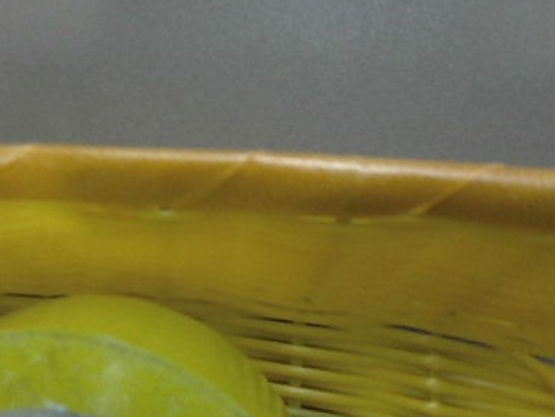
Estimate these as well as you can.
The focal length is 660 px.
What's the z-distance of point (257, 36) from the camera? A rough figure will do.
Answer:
The depth at point (257, 36) is 197 mm.
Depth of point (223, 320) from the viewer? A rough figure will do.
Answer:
Point (223, 320) has a depth from the camera of 182 mm.
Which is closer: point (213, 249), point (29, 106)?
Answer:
Between point (213, 249) and point (29, 106), the lens is nearest to point (213, 249).
